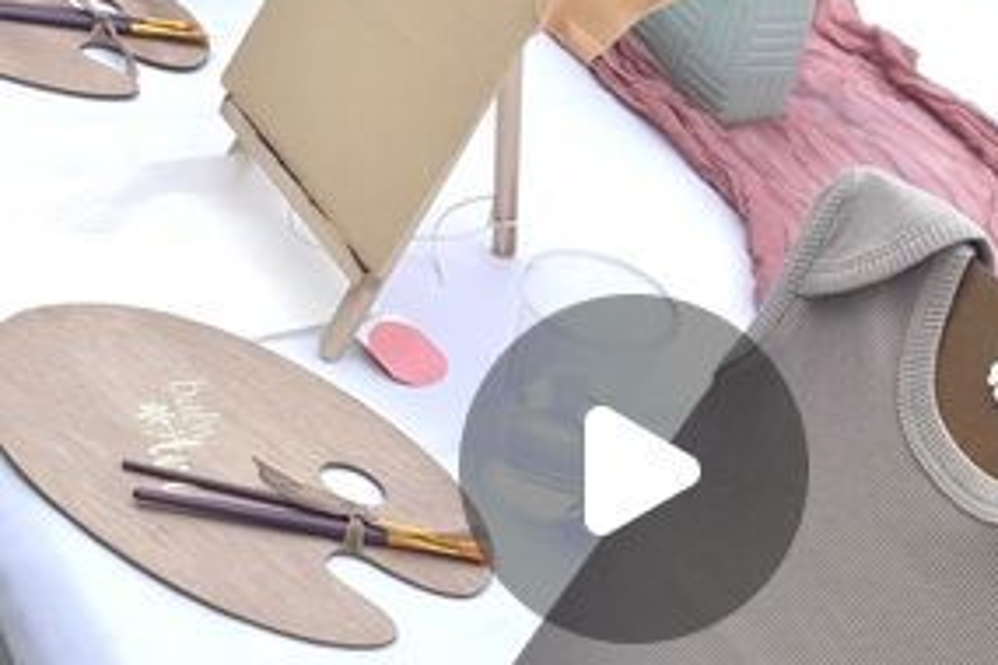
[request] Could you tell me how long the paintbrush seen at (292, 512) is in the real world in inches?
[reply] 6.0 inches.
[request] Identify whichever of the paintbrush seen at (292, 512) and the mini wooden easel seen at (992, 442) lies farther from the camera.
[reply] The paintbrush.
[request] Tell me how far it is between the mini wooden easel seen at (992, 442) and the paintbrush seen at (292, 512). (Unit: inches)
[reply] 12.5 inches.
